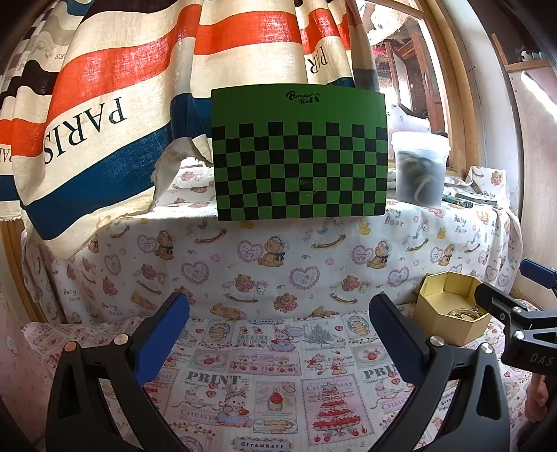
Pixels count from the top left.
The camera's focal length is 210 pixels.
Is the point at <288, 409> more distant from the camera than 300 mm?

nope

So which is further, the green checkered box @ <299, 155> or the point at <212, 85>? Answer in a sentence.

When the green checkered box @ <299, 155> and the point at <212, 85> are compared by camera distance, the farther is the point at <212, 85>.

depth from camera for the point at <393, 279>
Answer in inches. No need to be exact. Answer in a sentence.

The estimated depth of the point at <393, 279> from the camera is 10 in.

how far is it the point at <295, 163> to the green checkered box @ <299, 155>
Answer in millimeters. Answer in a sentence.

The real-world distance between the point at <295, 163> and the green checkered box @ <299, 155> is approximately 9 mm.

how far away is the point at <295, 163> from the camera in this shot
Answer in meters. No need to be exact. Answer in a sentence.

From the viewpoint of this photo, the point at <295, 163> is 0.19 m away.

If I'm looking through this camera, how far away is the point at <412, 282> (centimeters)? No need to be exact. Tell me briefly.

The point at <412, 282> is at a depth of 26 cm.

